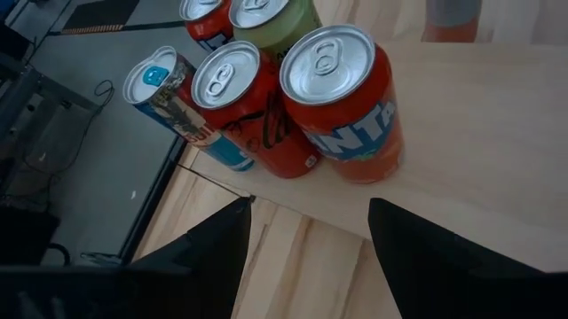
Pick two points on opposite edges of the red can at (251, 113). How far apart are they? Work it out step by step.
Physical size ≈ 12.1 cm
Edge pixels: (218, 50), (285, 178)
Size in the image = sqrt((285 - 218)^2 + (178 - 50)^2) = 144 px
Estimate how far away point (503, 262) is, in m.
0.060
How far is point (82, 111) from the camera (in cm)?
222.5
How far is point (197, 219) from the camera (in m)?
0.487
